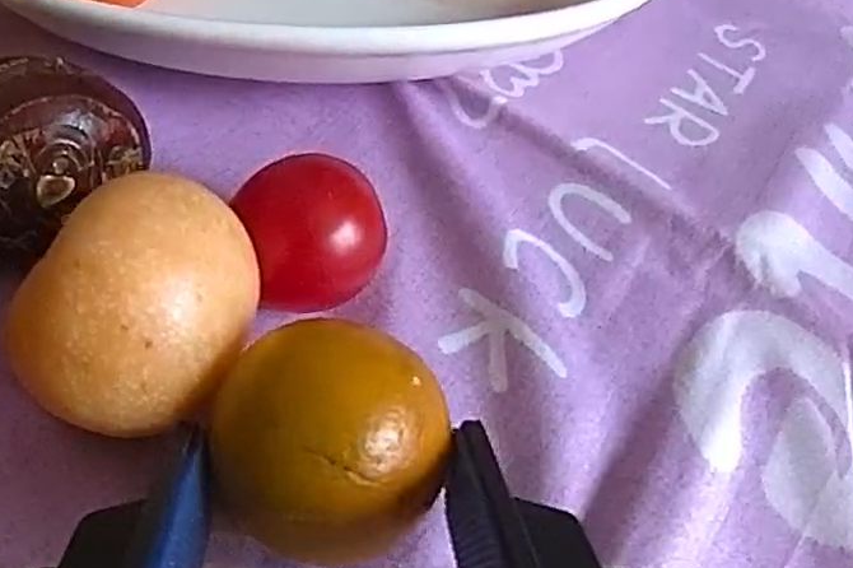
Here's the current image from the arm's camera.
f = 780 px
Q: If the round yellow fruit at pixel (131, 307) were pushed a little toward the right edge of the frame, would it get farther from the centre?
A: No.
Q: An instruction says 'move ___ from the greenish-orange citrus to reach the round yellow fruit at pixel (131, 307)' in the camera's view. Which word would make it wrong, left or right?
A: Right.
